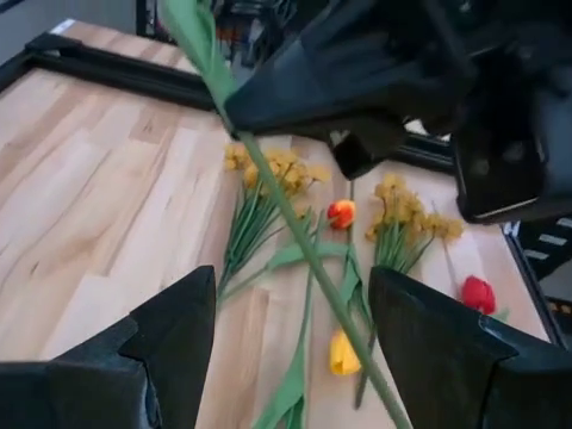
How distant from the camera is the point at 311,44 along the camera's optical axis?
0.141 metres

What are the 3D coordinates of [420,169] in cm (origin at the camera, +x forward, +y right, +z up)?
(63.6, 21.3, 7.2)

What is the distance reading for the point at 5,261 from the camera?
0.336 metres

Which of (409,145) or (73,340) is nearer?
(73,340)

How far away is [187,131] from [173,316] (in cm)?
50.9

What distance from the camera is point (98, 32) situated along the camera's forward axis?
67.7 centimetres

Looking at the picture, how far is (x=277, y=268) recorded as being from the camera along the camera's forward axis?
41.6 cm

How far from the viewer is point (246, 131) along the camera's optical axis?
0.140m

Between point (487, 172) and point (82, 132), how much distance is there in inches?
18.87

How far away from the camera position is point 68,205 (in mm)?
400

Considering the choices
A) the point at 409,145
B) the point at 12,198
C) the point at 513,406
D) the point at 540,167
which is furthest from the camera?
the point at 409,145

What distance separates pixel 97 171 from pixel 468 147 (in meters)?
0.407

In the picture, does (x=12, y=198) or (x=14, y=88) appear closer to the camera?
(x=12, y=198)

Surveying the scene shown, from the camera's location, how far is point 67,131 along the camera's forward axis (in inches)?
18.86

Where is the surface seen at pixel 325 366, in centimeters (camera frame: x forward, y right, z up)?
(35.2, 3.6, -13.8)

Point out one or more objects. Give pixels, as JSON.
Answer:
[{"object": "stem", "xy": [292, 223]}]

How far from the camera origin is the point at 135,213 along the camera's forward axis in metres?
0.417

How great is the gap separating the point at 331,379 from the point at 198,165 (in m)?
0.307
